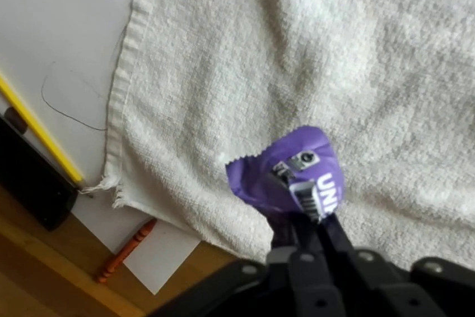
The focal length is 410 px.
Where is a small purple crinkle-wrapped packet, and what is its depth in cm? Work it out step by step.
Pixel: (287, 180)
Edge pixels: (250, 204), (337, 160)
Apparent size = sqrt((337 - 250)**2 + (204 - 160)**2) = 97 px
Physical size ~ 3.8 cm
Depth = focal length * physical size / apparent size = 410 * 3.8 / 97 = 16.1 cm
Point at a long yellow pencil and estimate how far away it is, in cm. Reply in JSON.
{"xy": [33, 124], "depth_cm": 33.4}
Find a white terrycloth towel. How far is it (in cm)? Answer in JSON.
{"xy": [439, 73], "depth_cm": 22.5}
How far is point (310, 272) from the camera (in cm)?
11.9
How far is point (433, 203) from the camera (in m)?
0.24
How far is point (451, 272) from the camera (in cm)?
11.7
